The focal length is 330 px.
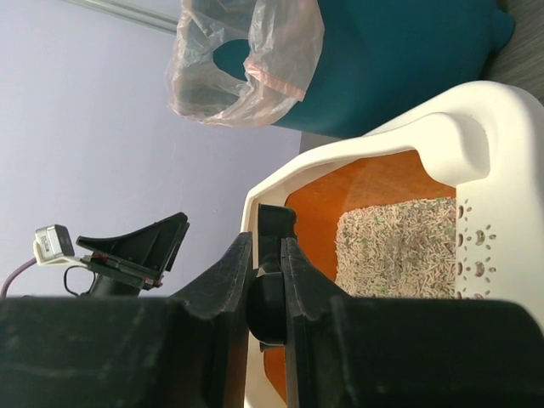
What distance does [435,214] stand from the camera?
331 mm

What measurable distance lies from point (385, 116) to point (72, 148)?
69.2cm

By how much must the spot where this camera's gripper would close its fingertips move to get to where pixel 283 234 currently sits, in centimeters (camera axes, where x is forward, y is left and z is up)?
(1.1, -0.8, 0.3)

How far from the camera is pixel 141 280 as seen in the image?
0.394 meters

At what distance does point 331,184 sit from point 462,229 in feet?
0.696

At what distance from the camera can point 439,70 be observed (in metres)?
0.285

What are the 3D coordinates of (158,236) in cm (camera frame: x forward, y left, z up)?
(39.9, 13.8, -4.0)

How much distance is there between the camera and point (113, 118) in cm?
76.4

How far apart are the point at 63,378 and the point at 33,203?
2.715ft

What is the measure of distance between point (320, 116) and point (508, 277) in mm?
211

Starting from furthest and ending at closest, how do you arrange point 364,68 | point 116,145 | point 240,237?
point 116,145
point 364,68
point 240,237

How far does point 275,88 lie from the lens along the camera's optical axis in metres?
0.236

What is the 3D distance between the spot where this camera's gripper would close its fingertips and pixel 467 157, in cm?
11.1

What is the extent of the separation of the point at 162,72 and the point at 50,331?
88.3 centimetres

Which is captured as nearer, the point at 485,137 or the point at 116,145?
the point at 485,137

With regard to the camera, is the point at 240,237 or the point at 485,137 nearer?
the point at 240,237

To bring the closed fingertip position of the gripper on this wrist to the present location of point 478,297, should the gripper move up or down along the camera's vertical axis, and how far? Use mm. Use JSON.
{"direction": "down", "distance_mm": 28}

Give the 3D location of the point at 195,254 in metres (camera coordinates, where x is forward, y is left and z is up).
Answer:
(0.794, 0.185, -0.122)

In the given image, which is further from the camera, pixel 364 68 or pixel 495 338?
pixel 364 68

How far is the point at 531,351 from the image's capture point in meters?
0.031

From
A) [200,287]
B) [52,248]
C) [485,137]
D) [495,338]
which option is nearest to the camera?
[495,338]

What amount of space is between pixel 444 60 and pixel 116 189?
69.4 cm

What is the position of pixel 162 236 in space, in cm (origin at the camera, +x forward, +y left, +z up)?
(40.0, 13.3, -4.0)

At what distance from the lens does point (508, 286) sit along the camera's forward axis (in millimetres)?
148

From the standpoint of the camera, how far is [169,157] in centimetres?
79.6

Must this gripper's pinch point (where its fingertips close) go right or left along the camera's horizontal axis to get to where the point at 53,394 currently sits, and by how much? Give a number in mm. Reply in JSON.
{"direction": "left", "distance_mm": 16}

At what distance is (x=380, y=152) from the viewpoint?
226 mm
